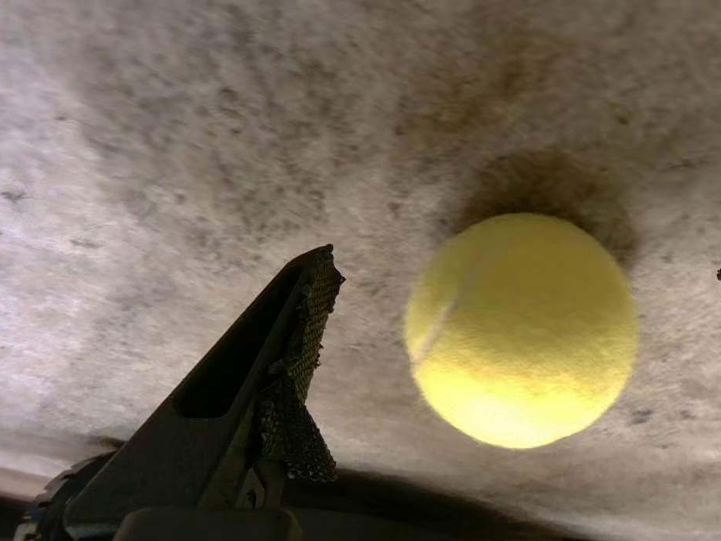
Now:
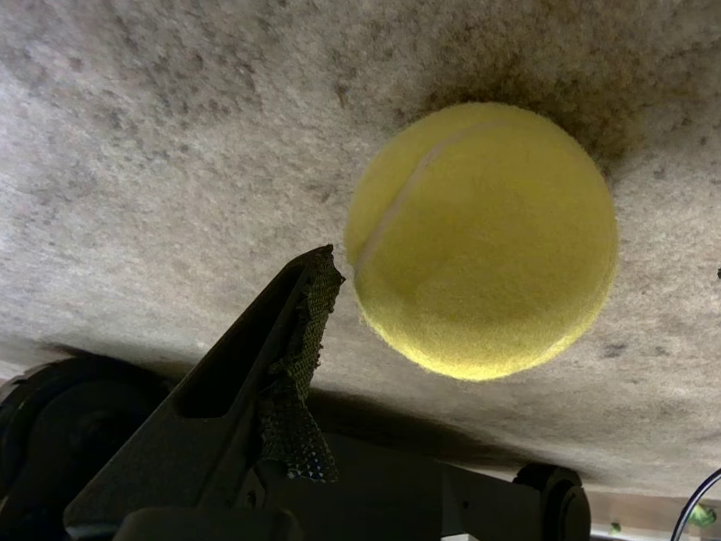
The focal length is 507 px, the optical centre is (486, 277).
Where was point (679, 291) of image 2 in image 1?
[696, 357]
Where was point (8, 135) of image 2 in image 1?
[112, 255]
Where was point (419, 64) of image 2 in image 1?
[461, 185]
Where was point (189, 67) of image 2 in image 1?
[272, 196]
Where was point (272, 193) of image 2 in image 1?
hidden
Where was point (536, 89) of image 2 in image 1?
[557, 199]
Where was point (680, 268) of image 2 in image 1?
[695, 337]
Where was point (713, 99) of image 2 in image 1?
[704, 199]
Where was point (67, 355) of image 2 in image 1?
[111, 448]
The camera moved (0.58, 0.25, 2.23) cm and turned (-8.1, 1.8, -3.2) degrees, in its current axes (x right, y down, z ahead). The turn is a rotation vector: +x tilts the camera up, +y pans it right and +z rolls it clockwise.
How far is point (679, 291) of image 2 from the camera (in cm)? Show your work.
In image 1: (696, 357)
Lens distortion: small
Without the rotation = (696, 357) rotated by (8.1, -1.8, 3.2) degrees = (672, 295)
Parallax in x = 672 - 679 = -7 px, too small to triangulate
Depth ≈ 19.4 cm
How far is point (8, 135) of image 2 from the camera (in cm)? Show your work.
In image 1: (112, 255)
Lens distortion: small
Without the rotation = (112, 255) rotated by (8.1, -1.8, 3.2) degrees = (83, 158)
Parallax in x = 83 - 8 = 75 px
Pixels from centre = 83 - 486 = -403 px
Depth = (focal length · move right - pixels from centre · move ahead) / parallax = (507 · 0.58 - (-403) · 2.23) / 75 = (294.06 - (-898.69)) / 75 = 1192.75 / 75 = 15.9 cm
